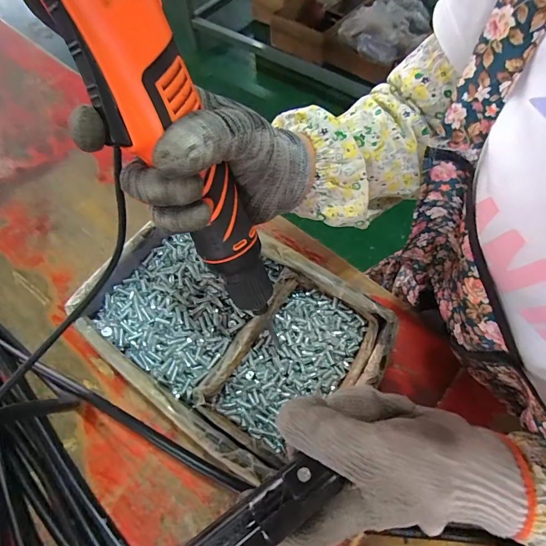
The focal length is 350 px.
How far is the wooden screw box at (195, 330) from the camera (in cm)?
32.8
